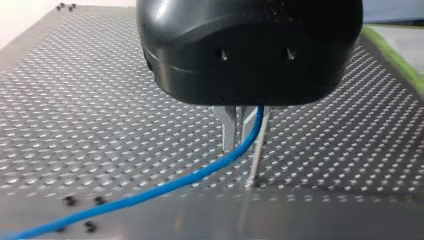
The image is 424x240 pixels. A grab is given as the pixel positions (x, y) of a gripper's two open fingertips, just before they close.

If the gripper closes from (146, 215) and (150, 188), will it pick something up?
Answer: Yes

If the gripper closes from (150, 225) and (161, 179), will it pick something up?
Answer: Yes

